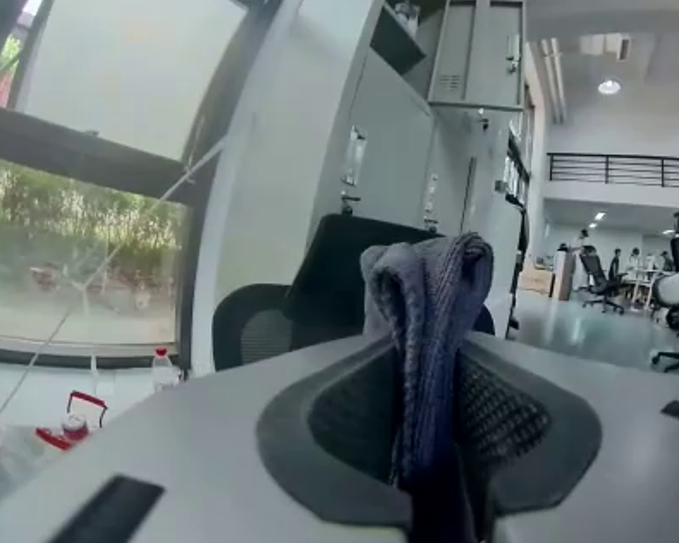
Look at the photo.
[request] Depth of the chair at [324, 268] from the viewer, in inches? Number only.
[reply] 14.8
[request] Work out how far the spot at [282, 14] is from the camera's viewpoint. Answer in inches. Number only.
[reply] 28.9
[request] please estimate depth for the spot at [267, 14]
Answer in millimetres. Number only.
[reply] 796
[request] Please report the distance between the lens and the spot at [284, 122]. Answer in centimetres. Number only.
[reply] 54.5
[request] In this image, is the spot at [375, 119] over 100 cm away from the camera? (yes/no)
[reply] no
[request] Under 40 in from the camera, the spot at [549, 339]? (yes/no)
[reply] no
